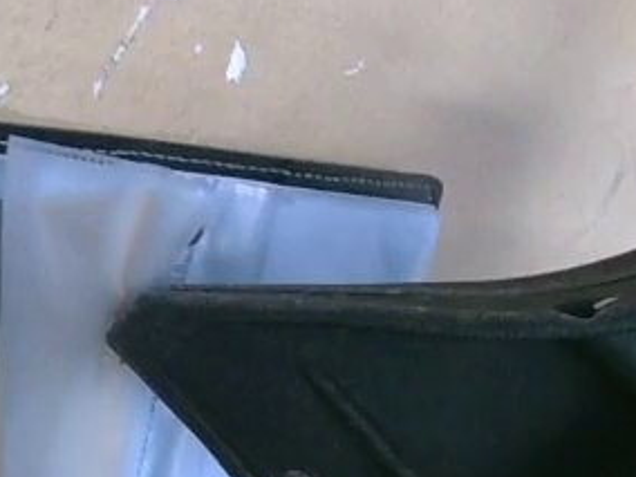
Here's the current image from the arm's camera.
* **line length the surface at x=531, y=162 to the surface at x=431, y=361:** 14.3 centimeters
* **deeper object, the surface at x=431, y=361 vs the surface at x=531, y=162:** the surface at x=531, y=162
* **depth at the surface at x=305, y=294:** 17.1 centimeters
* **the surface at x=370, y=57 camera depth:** 22.2 centimeters
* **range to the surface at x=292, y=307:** 16.6 centimeters
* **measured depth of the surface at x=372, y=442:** 16.4 centimeters
